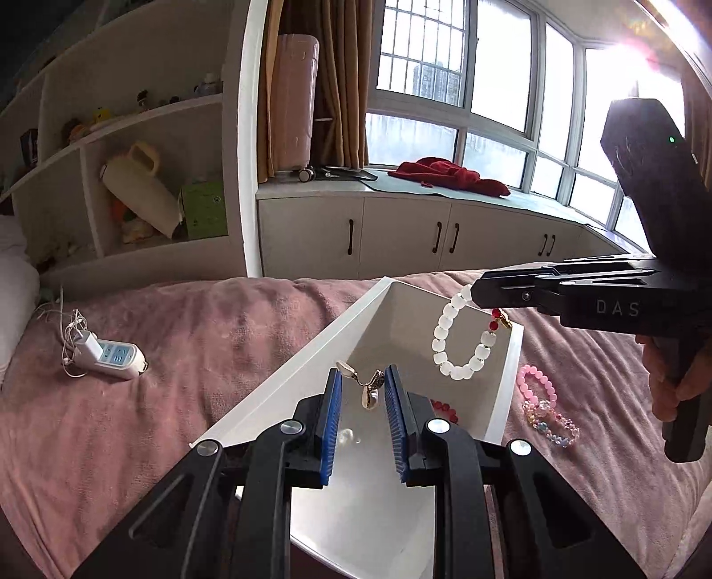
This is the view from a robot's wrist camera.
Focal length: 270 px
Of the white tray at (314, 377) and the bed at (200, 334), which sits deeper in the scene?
The bed is further.
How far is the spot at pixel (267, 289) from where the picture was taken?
Somewhere near 46.8 centimeters.
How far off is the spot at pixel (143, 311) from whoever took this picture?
The camera is 38.0 centimeters from the spot at pixel (143, 311).
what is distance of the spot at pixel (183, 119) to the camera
Roughly 38.5 centimeters from the viewpoint.
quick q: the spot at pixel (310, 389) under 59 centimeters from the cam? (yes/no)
yes
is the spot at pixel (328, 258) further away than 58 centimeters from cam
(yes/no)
yes
